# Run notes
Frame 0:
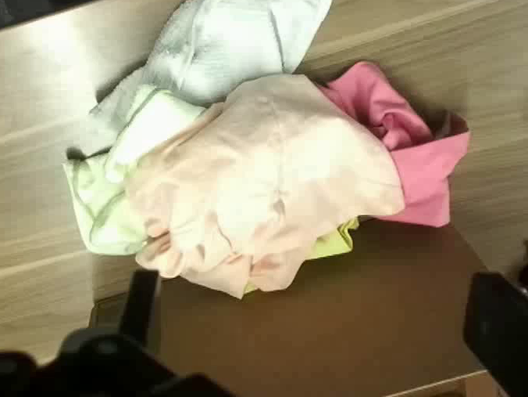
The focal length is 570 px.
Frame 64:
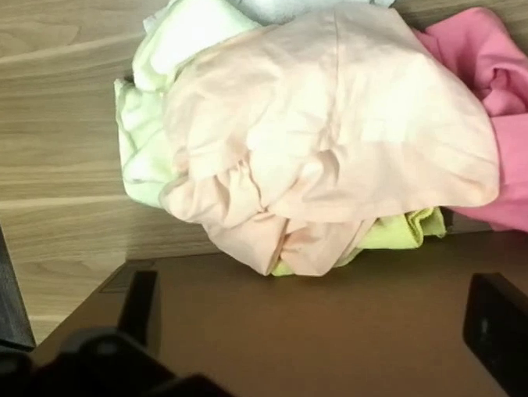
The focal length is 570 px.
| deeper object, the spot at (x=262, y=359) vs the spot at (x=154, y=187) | spot at (x=154, y=187) |
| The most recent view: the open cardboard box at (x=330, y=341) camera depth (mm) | 434 |
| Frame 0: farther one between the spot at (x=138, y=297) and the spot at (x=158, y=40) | spot at (x=158, y=40) |
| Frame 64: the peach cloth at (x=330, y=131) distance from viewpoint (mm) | 487 |
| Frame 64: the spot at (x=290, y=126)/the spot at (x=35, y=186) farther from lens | spot at (x=35, y=186) |
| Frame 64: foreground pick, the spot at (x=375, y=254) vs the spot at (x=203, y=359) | spot at (x=203, y=359) |
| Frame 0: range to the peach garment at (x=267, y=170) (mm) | 573 |
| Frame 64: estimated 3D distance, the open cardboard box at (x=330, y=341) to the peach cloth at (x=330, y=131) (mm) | 172 |
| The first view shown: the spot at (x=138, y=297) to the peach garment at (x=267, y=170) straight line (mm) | 440 |
